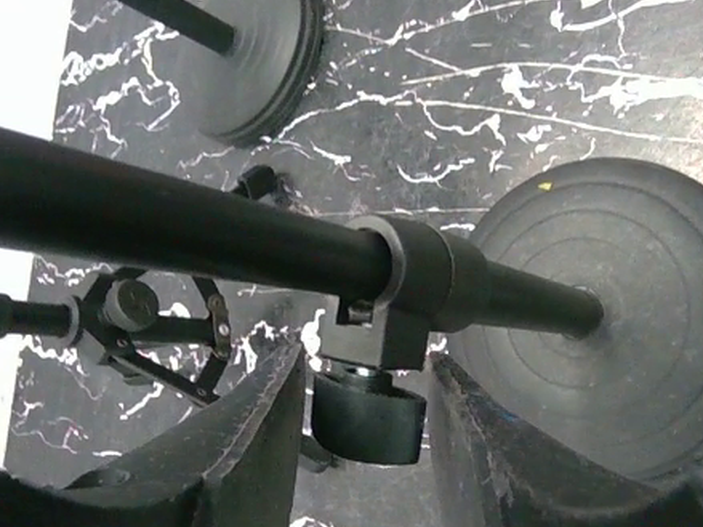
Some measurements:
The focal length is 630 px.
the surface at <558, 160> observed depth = 248 millimetres
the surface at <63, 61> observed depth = 537 millimetres
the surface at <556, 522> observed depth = 48 millimetres
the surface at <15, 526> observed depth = 35 millimetres
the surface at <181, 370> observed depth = 375 millimetres
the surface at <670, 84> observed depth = 225 millimetres
